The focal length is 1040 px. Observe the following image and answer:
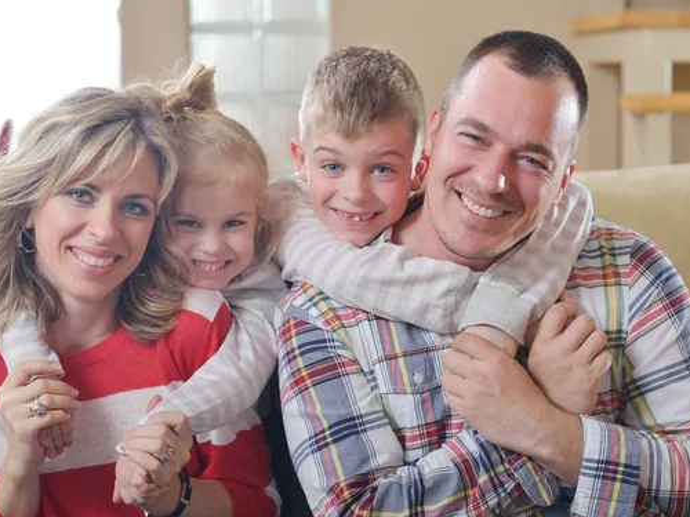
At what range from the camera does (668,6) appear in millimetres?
3920

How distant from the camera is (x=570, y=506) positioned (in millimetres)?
1363

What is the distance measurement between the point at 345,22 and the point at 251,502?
253 centimetres

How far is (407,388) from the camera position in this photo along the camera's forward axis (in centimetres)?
142

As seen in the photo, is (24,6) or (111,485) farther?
(24,6)

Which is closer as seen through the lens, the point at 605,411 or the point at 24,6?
the point at 605,411

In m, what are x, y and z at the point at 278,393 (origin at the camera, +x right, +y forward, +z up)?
(-0.10, 1.61, -0.21)

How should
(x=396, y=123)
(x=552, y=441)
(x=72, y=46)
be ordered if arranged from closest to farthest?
(x=552, y=441)
(x=396, y=123)
(x=72, y=46)

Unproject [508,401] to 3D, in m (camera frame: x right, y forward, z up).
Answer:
(0.21, 1.31, -0.18)

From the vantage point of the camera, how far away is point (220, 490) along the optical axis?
4.53ft

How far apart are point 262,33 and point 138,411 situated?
2396mm

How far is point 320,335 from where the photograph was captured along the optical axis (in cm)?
144

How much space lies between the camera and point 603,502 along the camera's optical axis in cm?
131

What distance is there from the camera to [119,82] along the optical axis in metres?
3.63

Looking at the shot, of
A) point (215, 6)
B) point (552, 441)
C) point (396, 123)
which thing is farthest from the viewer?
point (215, 6)

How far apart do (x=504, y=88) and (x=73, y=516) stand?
2.67 ft

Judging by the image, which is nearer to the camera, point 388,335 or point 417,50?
point 388,335

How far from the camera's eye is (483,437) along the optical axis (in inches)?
52.7

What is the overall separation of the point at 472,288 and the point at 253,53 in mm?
2288

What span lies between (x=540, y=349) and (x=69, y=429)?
24.1 inches

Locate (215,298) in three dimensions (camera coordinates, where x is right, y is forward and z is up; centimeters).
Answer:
(-18, 145, -6)

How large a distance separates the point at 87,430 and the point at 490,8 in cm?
280

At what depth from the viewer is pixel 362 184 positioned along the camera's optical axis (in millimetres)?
1521
